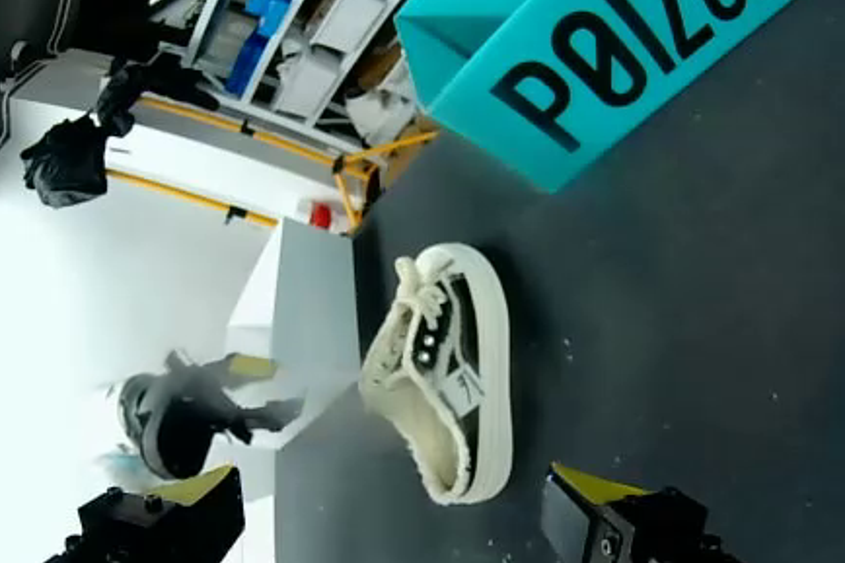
Q: Tell me how wide the shoe at (435, 375) is. (Unit: inches) A rough figure will do. Reply in plain English.
A: I'd put it at 5 inches.
Q: Which has the larger distance to the camera, the shoe at (435, 375) or the teal shoebox at (507, 47)? Reply in plain English.
A: The shoe is farther.
Q: dist the shoe at (435, 375) to the teal shoebox at (507, 47)? (Unit: inches) A rough figure will do. Reply in plain English.
A: Roughly 10 inches in a straight line.
